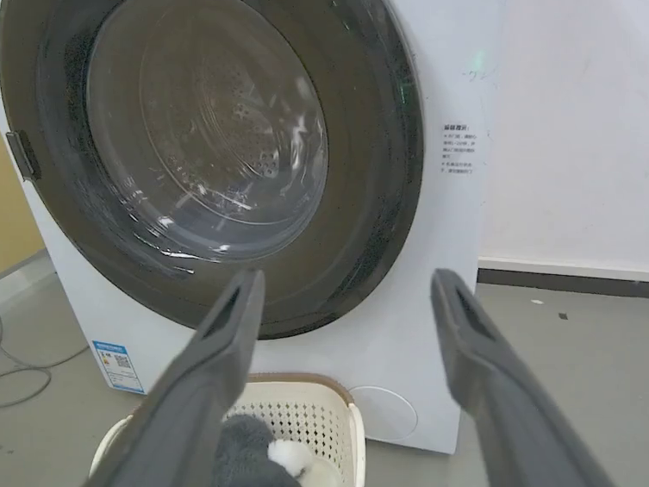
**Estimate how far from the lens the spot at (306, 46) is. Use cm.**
About 37 cm.

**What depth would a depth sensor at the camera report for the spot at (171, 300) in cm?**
About 56 cm.

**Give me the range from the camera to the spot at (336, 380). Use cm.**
About 58 cm.

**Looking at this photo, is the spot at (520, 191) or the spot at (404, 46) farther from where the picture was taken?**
The spot at (520, 191).

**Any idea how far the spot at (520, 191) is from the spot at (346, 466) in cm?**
About 66 cm.

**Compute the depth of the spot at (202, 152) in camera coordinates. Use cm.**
About 54 cm.

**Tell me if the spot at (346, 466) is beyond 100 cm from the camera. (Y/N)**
N.

